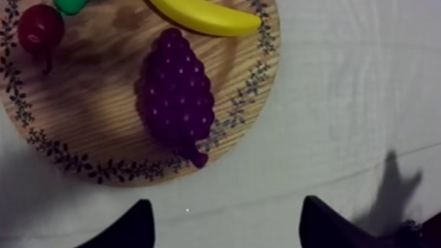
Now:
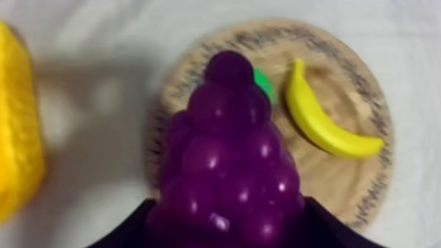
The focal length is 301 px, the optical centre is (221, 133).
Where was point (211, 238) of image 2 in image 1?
moved
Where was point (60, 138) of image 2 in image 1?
out of view
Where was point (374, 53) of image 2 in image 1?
out of view
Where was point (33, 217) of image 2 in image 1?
out of view
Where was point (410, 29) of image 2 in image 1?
out of view
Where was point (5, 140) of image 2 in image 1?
out of view
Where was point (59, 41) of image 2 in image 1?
out of view
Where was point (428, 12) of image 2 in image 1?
out of view
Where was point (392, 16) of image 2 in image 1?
out of view
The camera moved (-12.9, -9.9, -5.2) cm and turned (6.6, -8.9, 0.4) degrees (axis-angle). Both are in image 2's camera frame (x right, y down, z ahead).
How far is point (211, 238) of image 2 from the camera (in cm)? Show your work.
Match in image 1: it moved, so can't triangulate
Depth by eye: about 9.5 cm
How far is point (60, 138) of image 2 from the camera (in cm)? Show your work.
Match in image 1: out of view, so can't triangulate
Depth by eye: about 33.9 cm
